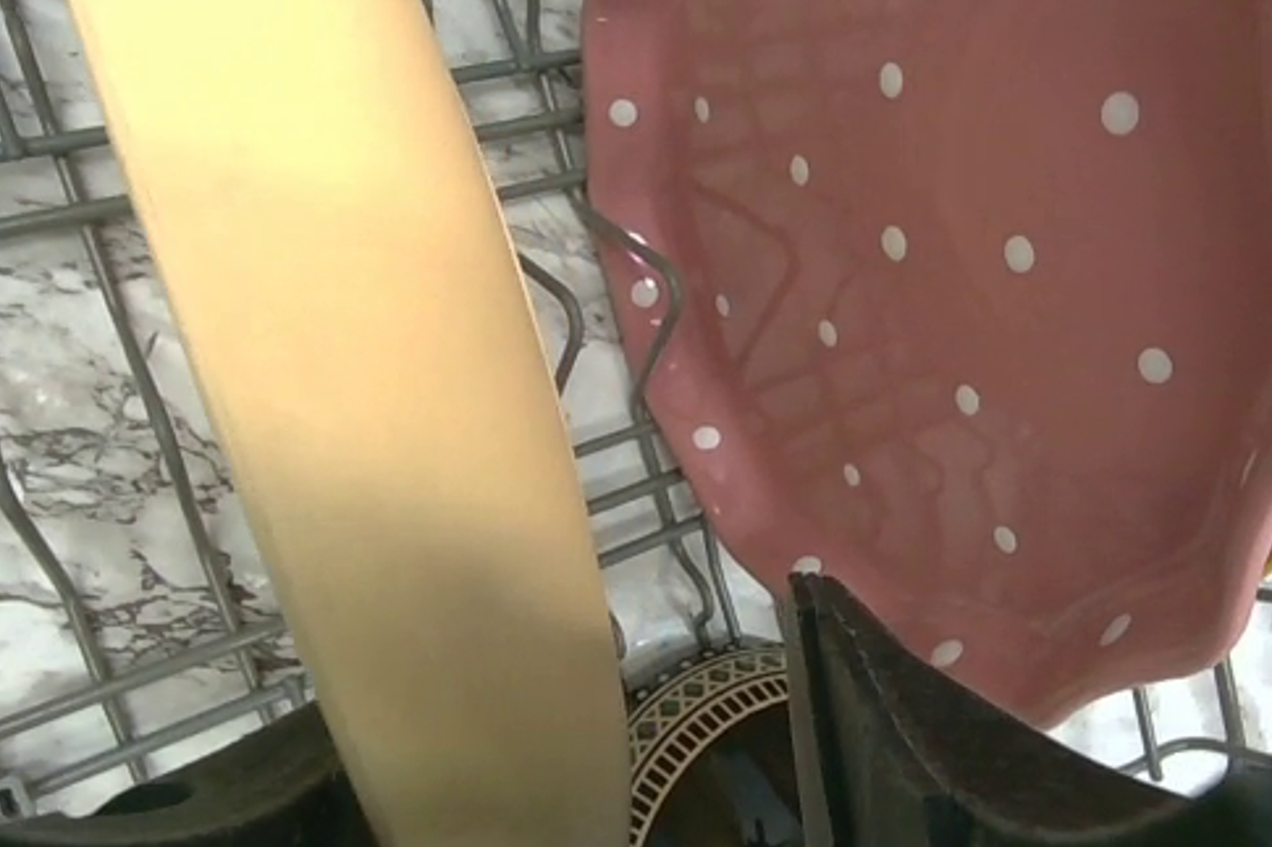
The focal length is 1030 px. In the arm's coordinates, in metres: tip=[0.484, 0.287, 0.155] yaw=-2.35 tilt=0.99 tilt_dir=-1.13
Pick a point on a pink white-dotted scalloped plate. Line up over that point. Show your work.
Pink white-dotted scalloped plate: at (969, 119)
Spot straight below the gripper: (445, 559)
Offset right in the picture ≈ 0.061 m
Offset up in the picture ≈ 0.081 m
Picture right, in the arm's axes = (cos(yaw), sin(yaw)) = (cos(-2.35), sin(-2.35)) = (-0.703, -0.711)
Picture up, in the arm's axes = (-sin(yaw), cos(yaw)) = (0.711, -0.703)
Move = offset right × picture right + offset up × picture up = 0.061 × (-0.703, -0.711) + 0.081 × (0.711, -0.703) = (0.015, -0.100) m
New position = tip + move = (0.484, 0.287) + (0.015, -0.100) = (0.499, 0.187) m
Distance to move = √(0.015² + (-0.100)²) = 0.101 m
Lined up to begin with (within 0.02 m)? 0.101 ≥ 0.02, so no
